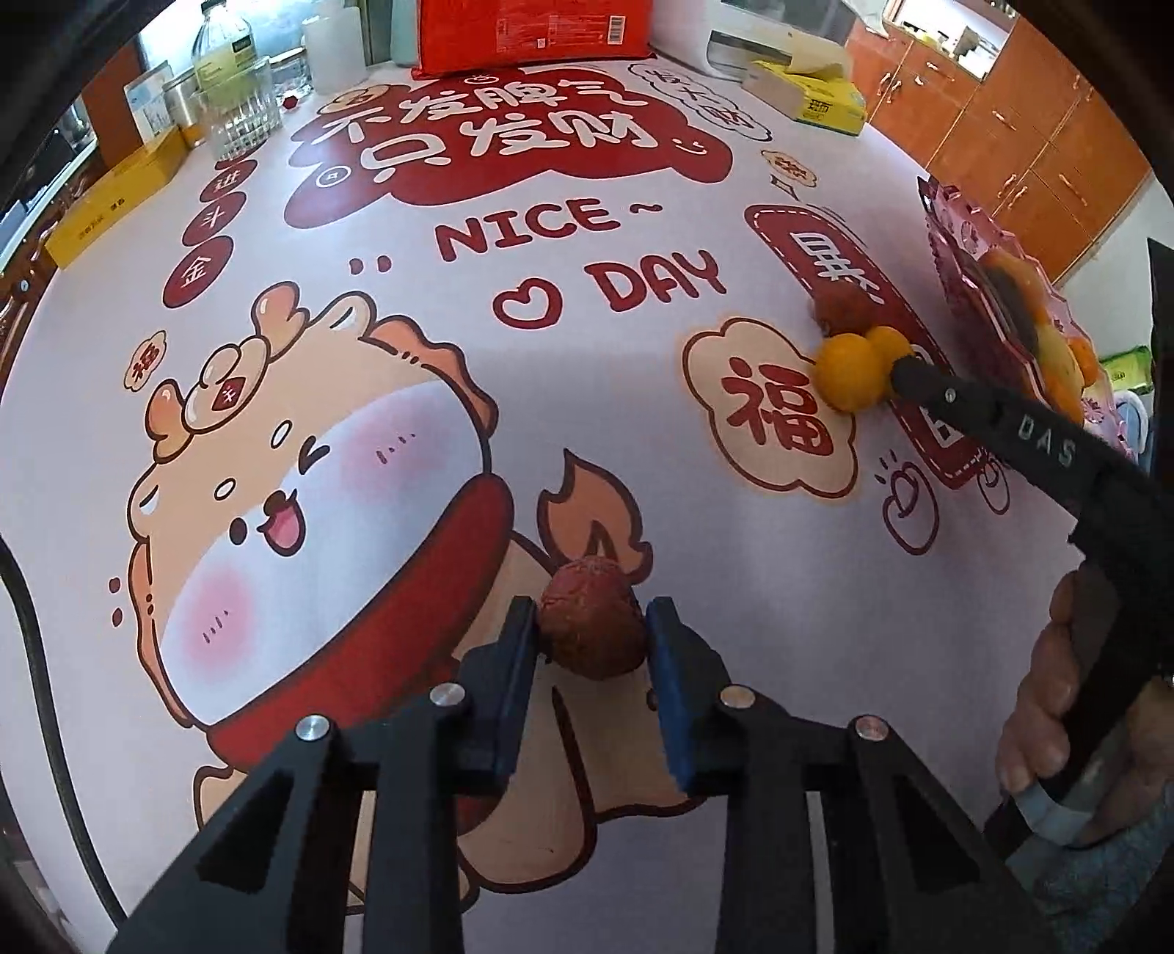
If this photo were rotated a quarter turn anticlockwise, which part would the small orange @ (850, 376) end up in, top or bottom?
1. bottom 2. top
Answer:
2
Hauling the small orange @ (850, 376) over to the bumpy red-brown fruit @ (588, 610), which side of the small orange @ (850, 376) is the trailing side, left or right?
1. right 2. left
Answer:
1
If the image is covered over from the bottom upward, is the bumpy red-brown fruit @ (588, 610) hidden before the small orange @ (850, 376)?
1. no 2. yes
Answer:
2
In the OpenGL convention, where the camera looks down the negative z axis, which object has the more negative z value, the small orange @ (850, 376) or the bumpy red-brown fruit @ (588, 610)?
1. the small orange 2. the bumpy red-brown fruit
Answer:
1
